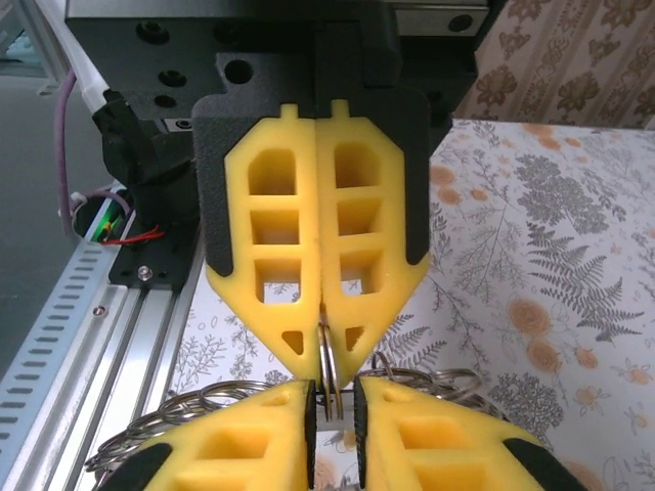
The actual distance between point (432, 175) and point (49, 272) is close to 44 centimeters.
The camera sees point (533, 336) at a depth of 37 centimeters.
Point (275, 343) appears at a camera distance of 9 centimeters.
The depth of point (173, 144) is 35 centimeters.
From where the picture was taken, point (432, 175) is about 52 centimeters away.
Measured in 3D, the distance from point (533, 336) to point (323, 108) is 36 centimeters.
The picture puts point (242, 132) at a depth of 9 centimeters.
